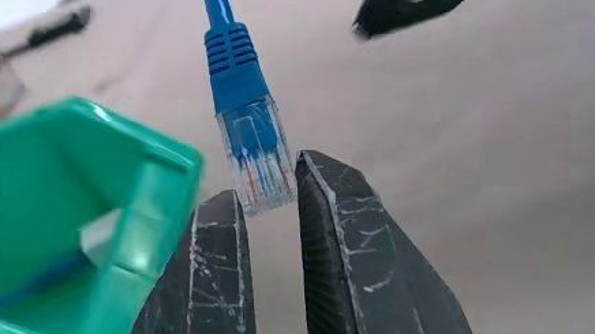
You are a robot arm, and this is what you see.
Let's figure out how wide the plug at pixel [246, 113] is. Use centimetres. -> That'd be about 1.2 cm.
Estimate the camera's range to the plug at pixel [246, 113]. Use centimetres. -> The camera is 11.0 cm from the plug at pixel [246, 113].
